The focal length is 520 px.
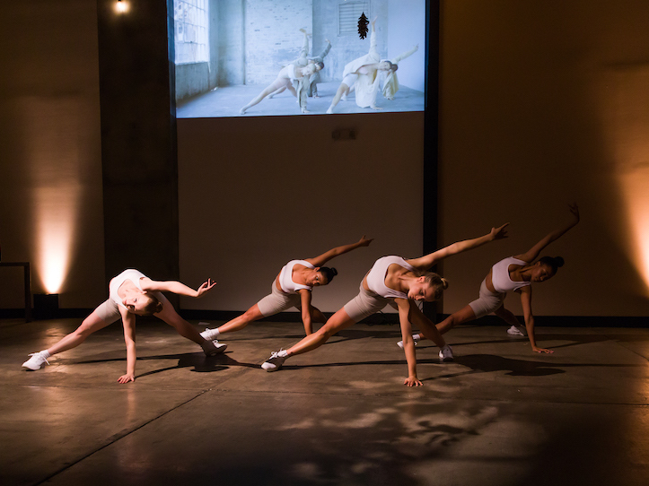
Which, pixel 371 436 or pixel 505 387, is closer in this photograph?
pixel 371 436

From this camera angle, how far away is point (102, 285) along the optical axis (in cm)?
714

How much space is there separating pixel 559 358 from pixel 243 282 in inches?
157

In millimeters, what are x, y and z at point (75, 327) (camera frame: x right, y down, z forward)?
(-2951, 1011, 6357)

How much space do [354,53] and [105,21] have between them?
10.9ft

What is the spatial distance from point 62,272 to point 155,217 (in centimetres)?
153

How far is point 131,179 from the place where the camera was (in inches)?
276

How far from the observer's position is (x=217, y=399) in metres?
3.31

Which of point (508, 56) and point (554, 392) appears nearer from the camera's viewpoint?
point (554, 392)

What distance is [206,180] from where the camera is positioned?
694 centimetres

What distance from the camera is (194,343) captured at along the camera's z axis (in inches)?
212

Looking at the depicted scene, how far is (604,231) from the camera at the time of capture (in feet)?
19.7

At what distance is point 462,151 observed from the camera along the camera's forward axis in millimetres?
6290

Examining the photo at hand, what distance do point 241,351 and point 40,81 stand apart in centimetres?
501

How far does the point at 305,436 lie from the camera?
261 centimetres

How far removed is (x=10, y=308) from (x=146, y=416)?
5.43 meters

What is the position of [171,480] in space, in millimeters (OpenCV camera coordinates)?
(-625, 971, 2160)

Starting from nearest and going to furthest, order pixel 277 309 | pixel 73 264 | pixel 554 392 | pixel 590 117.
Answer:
pixel 554 392
pixel 277 309
pixel 590 117
pixel 73 264

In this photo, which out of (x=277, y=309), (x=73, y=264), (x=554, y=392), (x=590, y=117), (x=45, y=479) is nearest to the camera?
(x=45, y=479)

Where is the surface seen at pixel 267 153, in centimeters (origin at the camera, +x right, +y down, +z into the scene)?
(-73, -116, 677)

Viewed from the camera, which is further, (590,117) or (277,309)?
(590,117)

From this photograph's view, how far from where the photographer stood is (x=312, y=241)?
6.64m

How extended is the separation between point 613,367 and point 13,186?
7507 millimetres
